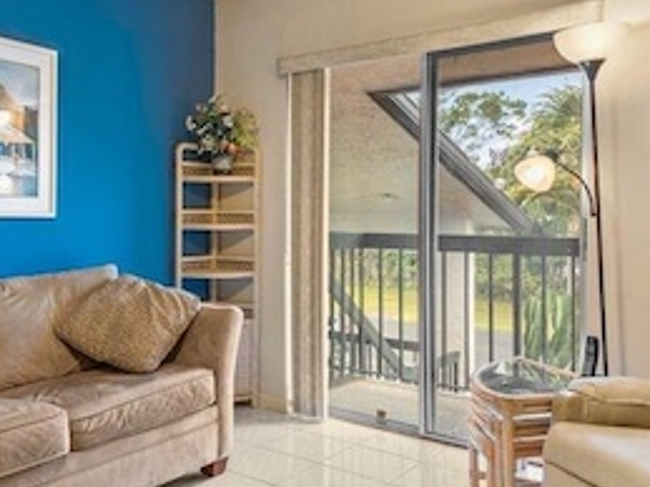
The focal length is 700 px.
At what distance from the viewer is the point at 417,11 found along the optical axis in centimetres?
363

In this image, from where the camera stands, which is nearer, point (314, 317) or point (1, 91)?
point (1, 91)

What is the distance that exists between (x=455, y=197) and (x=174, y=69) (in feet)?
5.82

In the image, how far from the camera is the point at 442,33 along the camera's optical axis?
138 inches

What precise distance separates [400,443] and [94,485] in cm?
175

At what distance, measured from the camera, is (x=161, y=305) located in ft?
10.0

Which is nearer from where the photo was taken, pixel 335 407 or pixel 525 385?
pixel 525 385

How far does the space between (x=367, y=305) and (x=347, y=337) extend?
0.91 ft

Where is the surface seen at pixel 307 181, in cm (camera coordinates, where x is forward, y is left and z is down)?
(400, 13, -35)

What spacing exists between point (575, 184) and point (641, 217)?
0.33m

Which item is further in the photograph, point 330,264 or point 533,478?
point 330,264

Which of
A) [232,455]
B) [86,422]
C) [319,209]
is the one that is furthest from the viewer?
[319,209]

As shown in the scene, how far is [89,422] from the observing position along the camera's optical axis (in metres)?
2.40

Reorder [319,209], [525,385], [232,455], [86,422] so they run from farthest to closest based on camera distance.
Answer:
[319,209]
[232,455]
[525,385]
[86,422]

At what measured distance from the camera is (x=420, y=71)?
374 centimetres

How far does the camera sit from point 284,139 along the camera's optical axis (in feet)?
13.3

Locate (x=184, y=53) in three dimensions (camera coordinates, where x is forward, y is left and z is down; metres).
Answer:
(4.13, 0.87, -1.14)

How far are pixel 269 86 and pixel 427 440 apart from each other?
217 centimetres

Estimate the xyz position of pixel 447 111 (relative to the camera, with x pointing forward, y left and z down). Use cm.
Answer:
(371, -60, -68)

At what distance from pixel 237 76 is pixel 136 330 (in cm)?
196

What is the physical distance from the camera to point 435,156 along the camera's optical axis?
3.73 meters

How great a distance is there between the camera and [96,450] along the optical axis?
245cm

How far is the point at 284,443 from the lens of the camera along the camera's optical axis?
3602 millimetres
